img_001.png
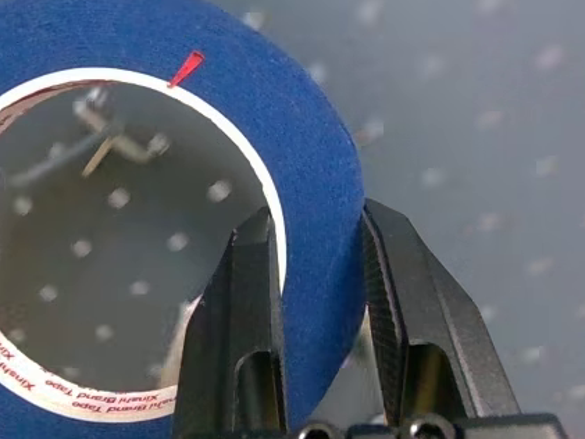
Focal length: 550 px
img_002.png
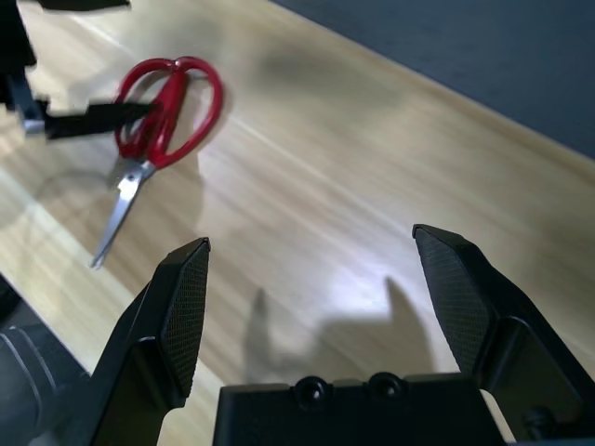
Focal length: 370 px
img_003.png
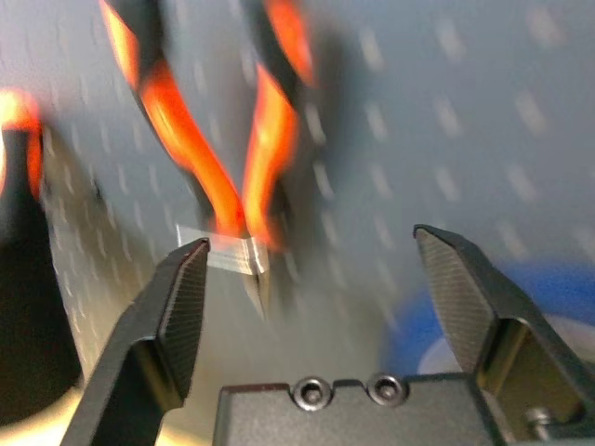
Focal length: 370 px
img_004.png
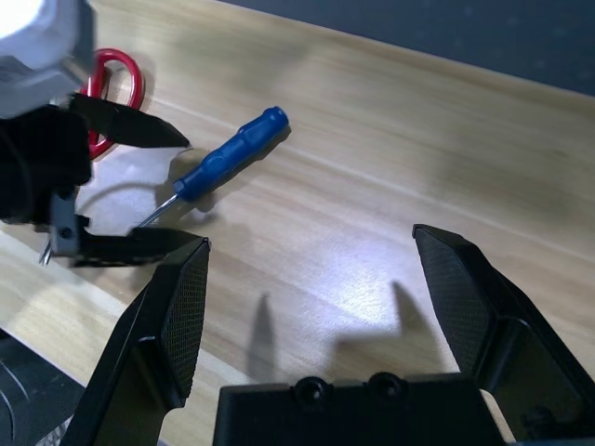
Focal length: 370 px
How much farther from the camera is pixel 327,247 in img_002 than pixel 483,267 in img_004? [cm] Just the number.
14.1
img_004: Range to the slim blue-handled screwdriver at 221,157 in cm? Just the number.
24.2
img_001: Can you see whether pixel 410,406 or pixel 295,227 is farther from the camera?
pixel 295,227
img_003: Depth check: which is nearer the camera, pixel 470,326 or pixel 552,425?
pixel 552,425
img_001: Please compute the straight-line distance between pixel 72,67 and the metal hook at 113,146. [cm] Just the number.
10.6
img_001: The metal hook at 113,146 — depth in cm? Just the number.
22.0
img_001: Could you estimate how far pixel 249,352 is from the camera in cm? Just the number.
8.9
